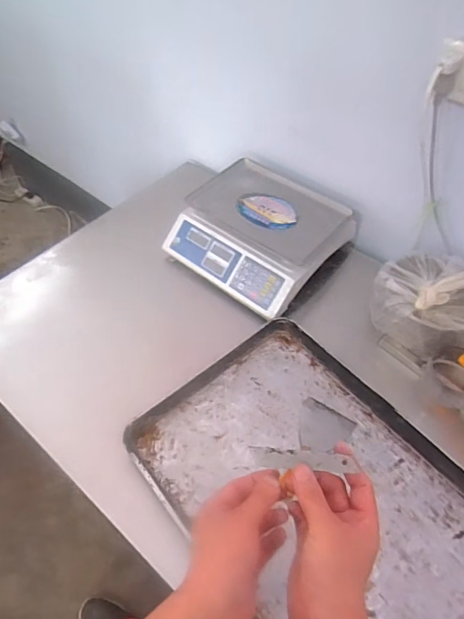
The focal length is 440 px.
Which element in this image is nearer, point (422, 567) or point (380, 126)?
point (422, 567)

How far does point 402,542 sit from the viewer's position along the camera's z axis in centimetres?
68.7

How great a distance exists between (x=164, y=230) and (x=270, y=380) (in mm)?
504

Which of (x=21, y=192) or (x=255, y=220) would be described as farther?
(x=21, y=192)

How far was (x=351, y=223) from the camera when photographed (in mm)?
1005

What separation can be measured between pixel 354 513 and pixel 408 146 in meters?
0.979

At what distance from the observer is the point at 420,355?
0.857 metres

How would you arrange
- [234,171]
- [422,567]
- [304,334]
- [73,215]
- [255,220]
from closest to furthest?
[422,567] → [304,334] → [255,220] → [234,171] → [73,215]

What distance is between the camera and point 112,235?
1.138 meters

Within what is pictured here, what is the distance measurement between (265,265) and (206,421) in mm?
346

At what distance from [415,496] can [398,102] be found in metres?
0.903

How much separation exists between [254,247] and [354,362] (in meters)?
0.341

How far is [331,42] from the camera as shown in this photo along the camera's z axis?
117.5 cm

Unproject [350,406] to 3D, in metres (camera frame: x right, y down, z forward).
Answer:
(0.224, 0.184, 0.830)

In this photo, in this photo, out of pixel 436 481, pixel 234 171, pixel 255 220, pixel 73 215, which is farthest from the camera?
pixel 73 215

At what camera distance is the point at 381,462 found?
2.514 ft

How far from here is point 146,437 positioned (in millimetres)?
789

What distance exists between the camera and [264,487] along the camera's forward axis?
16.05 inches

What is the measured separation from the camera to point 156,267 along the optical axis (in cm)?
110.2

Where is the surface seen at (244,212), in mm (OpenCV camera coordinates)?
(29, -225, 1017)

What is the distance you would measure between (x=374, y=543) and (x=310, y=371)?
0.489m

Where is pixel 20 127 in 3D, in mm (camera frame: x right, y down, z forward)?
(-1028, -886, 2132)

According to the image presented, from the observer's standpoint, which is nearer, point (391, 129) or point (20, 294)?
point (20, 294)
